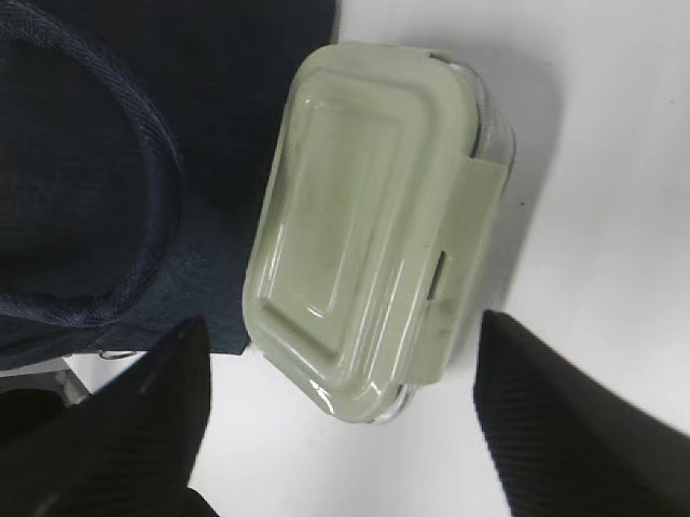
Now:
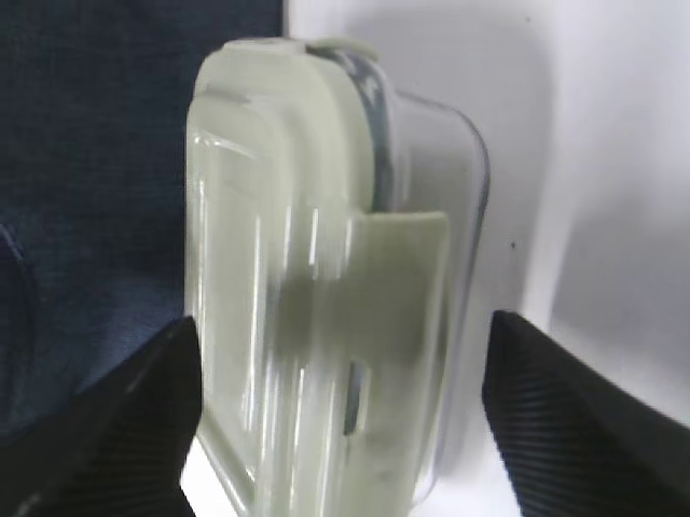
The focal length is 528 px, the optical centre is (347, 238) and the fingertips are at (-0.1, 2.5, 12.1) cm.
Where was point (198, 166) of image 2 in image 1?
[305, 123]
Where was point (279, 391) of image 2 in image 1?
[381, 274]
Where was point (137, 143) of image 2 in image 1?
[222, 101]
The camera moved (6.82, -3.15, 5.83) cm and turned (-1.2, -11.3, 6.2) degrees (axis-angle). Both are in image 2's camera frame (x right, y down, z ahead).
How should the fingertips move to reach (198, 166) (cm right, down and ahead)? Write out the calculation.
In image 1: (305, 123)
Lens distortion: small
Corrected for the turn = (305, 123) rotated by (1.2, 11.3, -6.2) degrees = (396, 111)
Shift in x = 396 - 198 = 198 px
Pixels from centre = 396 - 347 = 49 px
Depth = (focal length · move right - pixels from centre · move ahead) / shift = (528 · 6.82 - 49 · 5.83) / 198 = (3600.96 - 285.67) / 198 = 3315.29 / 198 = 16.7 cm
Right of the camera = (x - centre x) · depth / focal length = (198 - 347) · 16.7 / 528 = -4.7 cm
Down from the camera = (y - centre y) · depth / focal length = (166 - 238) · 16.7 / 528 = -2.3 cm
Offset = (right, down, depth) - fingertips = (-4.7, -2.3, 16.7) - (-0.1, 2.5, 12.1) = (-4.6, -4.8, 4.6) cm
Would closing now pinch that exact spot? no
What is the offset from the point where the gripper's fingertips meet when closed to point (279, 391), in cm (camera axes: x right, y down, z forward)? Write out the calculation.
In image 1: (381, 274)
Lens distortion: small
Corrected for the turn = (381, 274) rotated by (1.2, 11.3, -6.2) degrees = (491, 254)
Shift in x = 491 - 279 = 212 px
Pixels from centre = 491 - 347 = 144 px
Depth = (focal length · move right - pixels from centre · move ahead) / shift = (528 · 6.82 - 144 · 5.83) / 212 = (3600.96 - 839.52) / 212 = 2761.44 / 212 = 13.0 cm
Right of the camera = (x - centre x) · depth / focal length = (279 - 347) · 13.0 / 528 = -1.7 cm
Down from the camera = (y - centre y) · depth / focal length = (391 - 238) · 13.0 / 528 = 3.8 cm
Offset = (right, down, depth) - fingertips = (-1.7, 3.8, 13.0) - (-0.1, 2.5, 12.1) = (-1.6, 1.3, 0.9) cm
Would closing now pinch that exact spot? maybe
